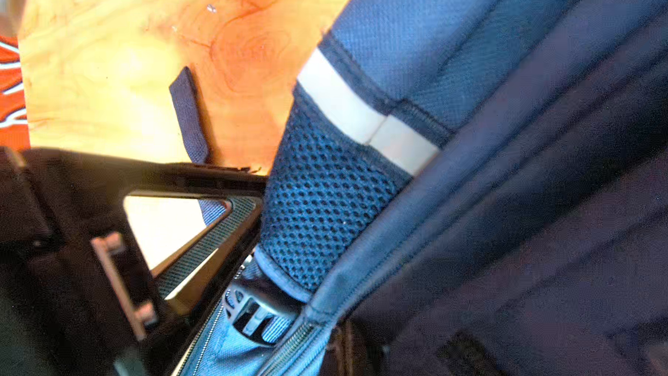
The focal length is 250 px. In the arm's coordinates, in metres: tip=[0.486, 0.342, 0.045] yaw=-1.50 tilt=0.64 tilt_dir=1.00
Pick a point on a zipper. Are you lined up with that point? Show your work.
Zipper: pixel (291, 345)
Spot straight below the gripper: (370, 306)
Offset right in the picture ≈ -0.024 m
Offset up in the picture ≈ -0.009 m
Picture right, in the arm's axes = (cos(yaw), sin(yaw)) = (cos(-1.50), sin(-1.50)) = (0.071, -0.997)
Picture up, in the arm's axes = (-sin(yaw), cos(yaw)) = (0.997, 0.071)
Move = offset right × picture right + offset up × picture up = -0.024 × (0.071, -0.997) + (-0.009) × (0.997, 0.071) = (-0.011, 0.023) m
Target = tip + move = (0.486, 0.342) + (-0.011, 0.023) = (0.475, 0.365) m
Length of the move = √((-0.011)² + 0.023²) = 0.025 m
Lined up (within 0.02 m)? 0.025 ≥ 0.02, so no
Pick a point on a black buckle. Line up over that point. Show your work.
Black buckle: pixel (259, 308)
Spot straight below the gripper: (370, 306)
Offset right in the picture ≈ -0.036 m
Offset up in the picture ≈ 0.006 m
Picture right, in the arm's axes = (cos(yaw), sin(yaw)) = (cos(-1.50), sin(-1.50)) = (0.071, -0.997)
Picture up, in the arm's axes = (-sin(yaw), cos(yaw)) = (0.997, 0.071)
Move = offset right × picture right + offset up × picture up = -0.036 × (0.071, -0.997) + 0.006 × (0.997, 0.071) = (0.003, 0.036) m
Target = tip + move = (0.486, 0.342) + (0.003, 0.036) = (0.489, 0.378) m
Length of the move = √(0.003² + 0.036²) = 0.036 m
Lined up already (within 0.02 m)? 0.036 ≥ 0.02, so no
